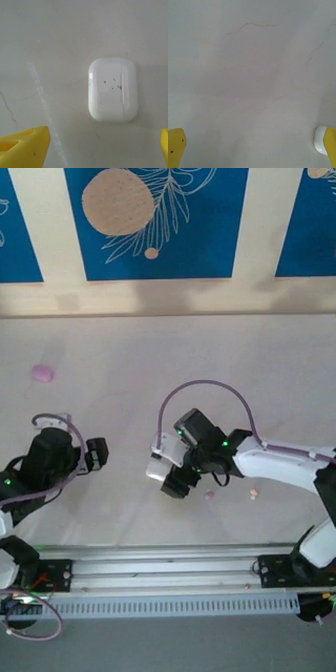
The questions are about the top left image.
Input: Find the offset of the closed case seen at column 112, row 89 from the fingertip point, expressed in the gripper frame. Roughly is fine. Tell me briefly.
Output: 7 mm to the right, 12 mm up and 39 mm forward.
